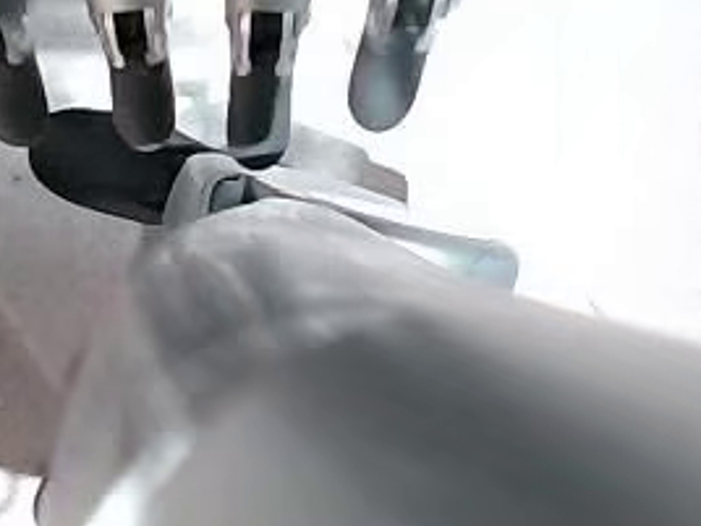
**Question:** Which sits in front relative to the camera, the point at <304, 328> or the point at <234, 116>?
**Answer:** point at <304, 328>

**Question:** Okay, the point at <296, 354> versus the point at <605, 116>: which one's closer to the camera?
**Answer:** point at <296, 354>

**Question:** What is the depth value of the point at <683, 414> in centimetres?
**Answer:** 18.4

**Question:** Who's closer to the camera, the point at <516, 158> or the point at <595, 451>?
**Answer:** point at <595, 451>

